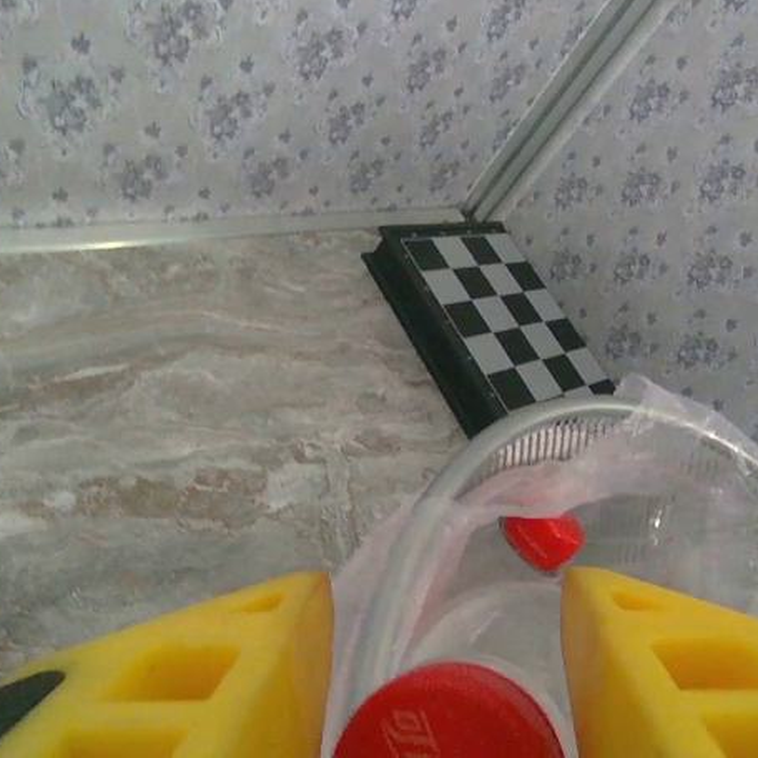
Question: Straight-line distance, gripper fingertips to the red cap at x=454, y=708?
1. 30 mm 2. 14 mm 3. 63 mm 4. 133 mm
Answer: 2. 14 mm

